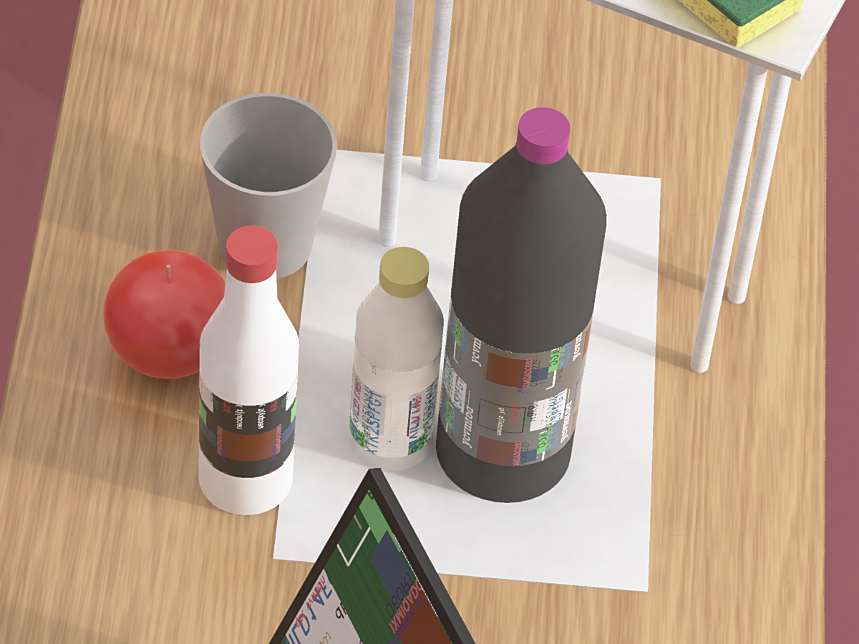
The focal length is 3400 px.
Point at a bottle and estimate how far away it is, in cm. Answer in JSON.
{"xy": [248, 383], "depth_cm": 204.8}
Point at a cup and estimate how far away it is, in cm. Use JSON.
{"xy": [269, 161], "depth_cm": 228.0}
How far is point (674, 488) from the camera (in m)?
2.189
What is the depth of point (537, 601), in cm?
212.8
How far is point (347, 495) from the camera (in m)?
2.169
